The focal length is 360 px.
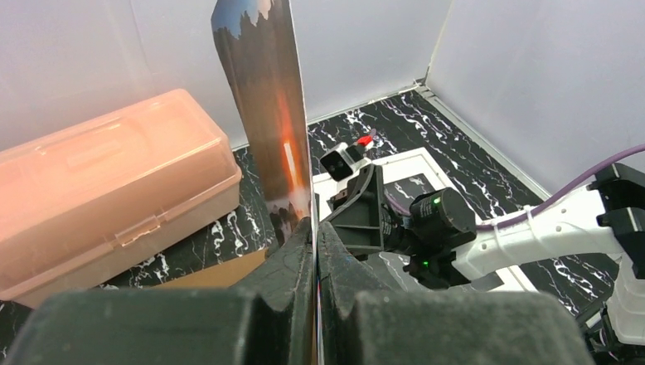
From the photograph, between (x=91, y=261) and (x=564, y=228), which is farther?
(x=91, y=261)

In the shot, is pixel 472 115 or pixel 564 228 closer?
pixel 564 228

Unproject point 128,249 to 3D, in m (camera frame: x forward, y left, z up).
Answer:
(0.625, 0.341, -0.117)

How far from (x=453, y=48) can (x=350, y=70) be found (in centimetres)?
31.6

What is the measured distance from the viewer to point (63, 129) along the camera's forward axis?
0.674 metres

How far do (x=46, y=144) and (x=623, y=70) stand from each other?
1053 mm

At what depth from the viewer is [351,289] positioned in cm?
7.8

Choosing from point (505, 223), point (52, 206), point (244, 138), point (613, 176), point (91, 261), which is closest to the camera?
point (613, 176)

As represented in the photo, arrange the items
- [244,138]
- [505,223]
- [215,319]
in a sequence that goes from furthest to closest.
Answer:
[244,138] → [505,223] → [215,319]

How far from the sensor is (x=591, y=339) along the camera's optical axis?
0.604 meters

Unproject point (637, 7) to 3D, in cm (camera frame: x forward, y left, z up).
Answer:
(63.3, -56.1, 31.1)

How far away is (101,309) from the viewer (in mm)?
32

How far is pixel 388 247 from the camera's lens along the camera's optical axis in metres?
0.451

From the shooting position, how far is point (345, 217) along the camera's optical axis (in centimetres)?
37.8

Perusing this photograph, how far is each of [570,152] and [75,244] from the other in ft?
3.329

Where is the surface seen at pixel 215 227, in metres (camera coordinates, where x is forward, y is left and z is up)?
(0.753, 0.224, -0.095)

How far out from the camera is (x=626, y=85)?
685mm

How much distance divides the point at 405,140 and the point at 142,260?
2.245 ft

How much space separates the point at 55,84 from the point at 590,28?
1011 mm

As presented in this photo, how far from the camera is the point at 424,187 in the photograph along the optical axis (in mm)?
857

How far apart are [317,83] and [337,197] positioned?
0.533 metres

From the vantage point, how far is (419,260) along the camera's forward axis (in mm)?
486

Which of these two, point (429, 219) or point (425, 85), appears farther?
point (425, 85)
